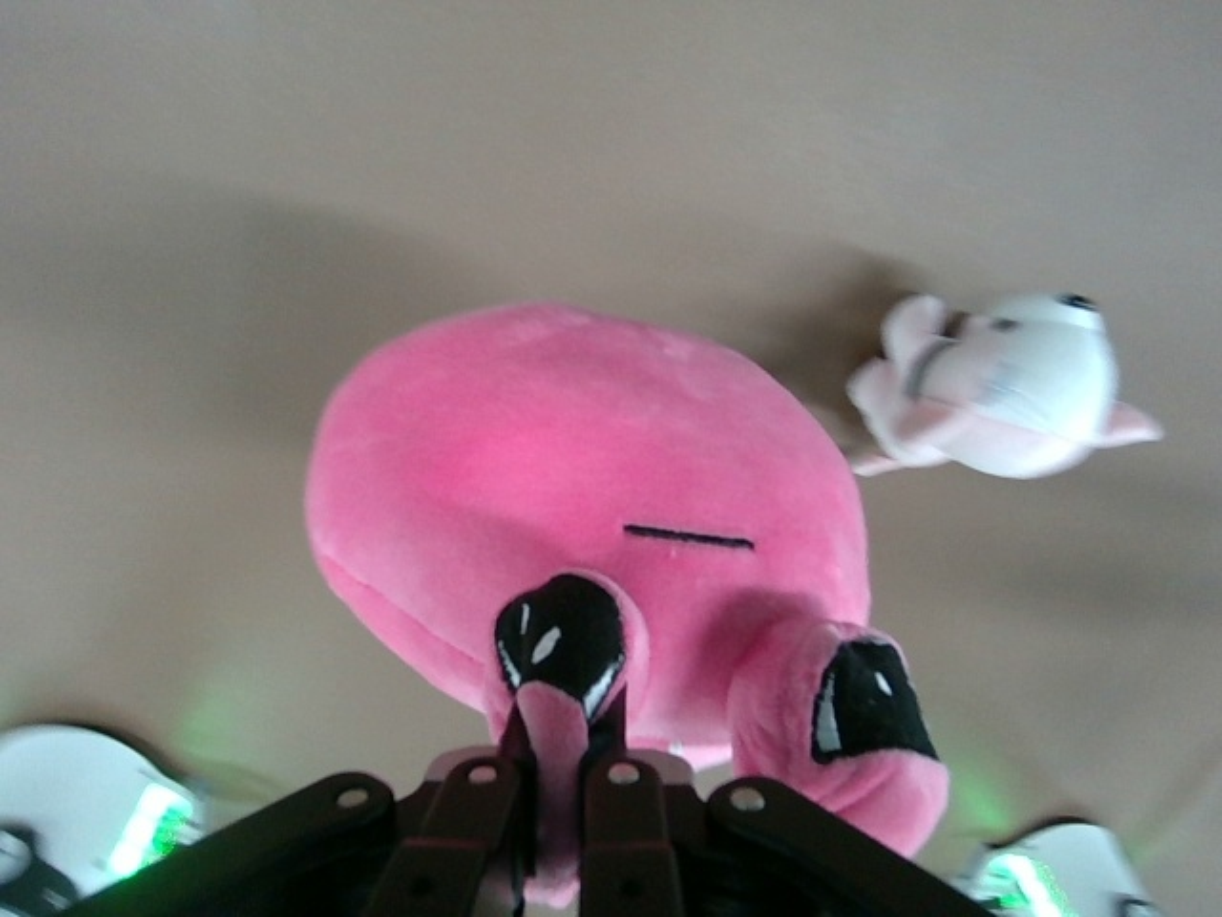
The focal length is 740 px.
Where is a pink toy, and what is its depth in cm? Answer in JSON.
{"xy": [569, 505], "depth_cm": 18.2}
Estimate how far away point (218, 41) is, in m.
0.416
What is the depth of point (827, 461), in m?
0.217
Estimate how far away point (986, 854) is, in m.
0.847
